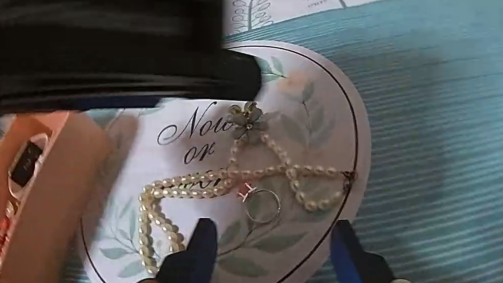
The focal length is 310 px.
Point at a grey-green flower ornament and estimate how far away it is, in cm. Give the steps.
Location: (248, 124)
Edge pixels: (233, 127), (262, 119)
Apparent span = sqrt((262 - 233)**2 + (127 - 119)**2) = 30 px
Physical span ~ 1.8 cm
Depth = focal length * physical span / apparent span = 310 * 1.8 / 30 = 18.6 cm
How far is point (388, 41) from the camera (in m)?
0.189
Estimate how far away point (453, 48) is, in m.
0.169
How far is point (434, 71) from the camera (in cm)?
16.4
